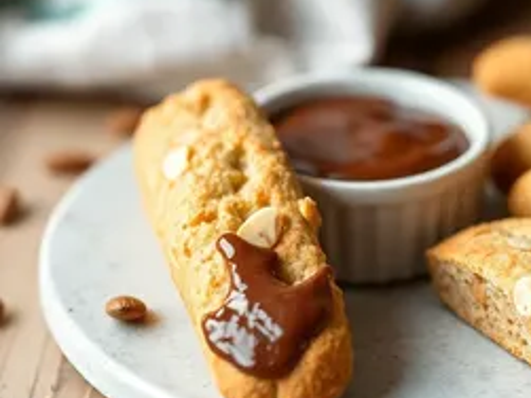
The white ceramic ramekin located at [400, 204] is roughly 0.06 m across.
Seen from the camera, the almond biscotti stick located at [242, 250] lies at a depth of 0.73 m.
